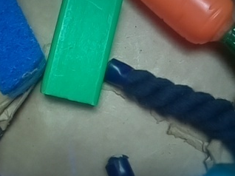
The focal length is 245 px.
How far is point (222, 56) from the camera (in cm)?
13.6
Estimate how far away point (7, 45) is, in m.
0.11
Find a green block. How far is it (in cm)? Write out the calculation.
Position in the image: (83, 38)
Edge pixels: (54, 33), (111, 47)
Span in pixels = sqrt((111 - 54)^2 + (47 - 33)^2) = 59 px
Physical span: about 2.9 cm
Distance from the camera = focal length * physical span / span in pixels = 245 * 2.9 / 59 = 12.0 cm
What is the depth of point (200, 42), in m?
0.12
